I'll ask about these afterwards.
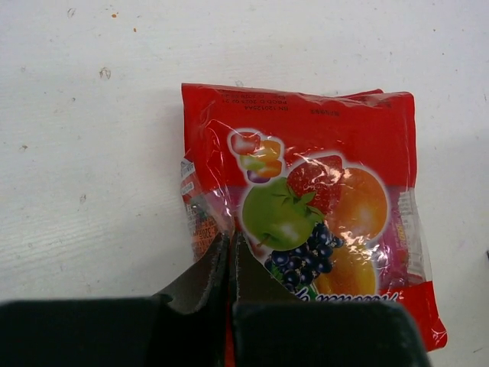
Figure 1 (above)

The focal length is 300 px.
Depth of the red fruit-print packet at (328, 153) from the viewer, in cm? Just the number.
14.7
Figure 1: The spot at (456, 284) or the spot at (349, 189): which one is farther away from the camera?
spot at (456, 284)
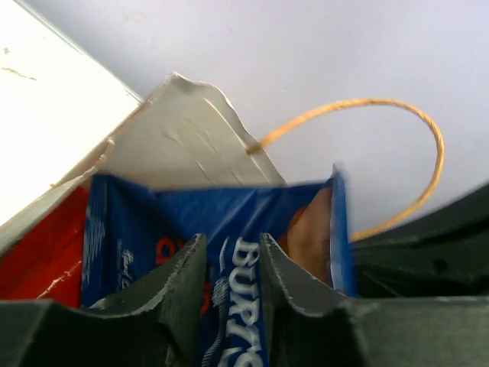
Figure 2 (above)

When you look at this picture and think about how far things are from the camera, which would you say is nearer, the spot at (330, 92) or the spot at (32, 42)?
spot at (32, 42)
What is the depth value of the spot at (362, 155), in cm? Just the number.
57.1
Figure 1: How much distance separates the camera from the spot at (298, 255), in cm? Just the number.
13.7
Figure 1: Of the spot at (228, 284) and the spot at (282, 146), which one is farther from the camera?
spot at (282, 146)
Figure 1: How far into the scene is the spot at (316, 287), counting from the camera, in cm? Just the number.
13.7
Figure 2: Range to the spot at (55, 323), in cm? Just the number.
3.2
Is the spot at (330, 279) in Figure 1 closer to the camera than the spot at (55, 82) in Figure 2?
Yes
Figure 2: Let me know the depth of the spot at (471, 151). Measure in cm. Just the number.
52.8
